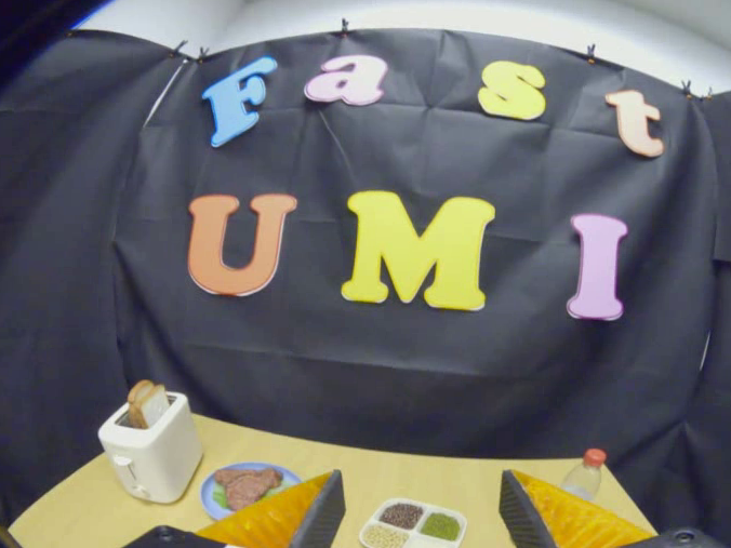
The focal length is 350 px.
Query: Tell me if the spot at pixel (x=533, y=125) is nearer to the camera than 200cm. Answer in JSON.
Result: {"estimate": true}
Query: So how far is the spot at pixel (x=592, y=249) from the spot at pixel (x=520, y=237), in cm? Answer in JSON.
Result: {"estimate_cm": 19.7}
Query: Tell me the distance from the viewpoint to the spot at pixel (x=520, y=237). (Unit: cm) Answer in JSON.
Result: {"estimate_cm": 80.6}
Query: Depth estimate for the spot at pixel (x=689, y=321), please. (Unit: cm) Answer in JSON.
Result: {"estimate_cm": 63.1}
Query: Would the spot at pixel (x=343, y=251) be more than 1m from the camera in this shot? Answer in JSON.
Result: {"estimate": false}
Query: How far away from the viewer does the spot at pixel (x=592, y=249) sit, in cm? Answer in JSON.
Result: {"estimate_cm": 75.6}
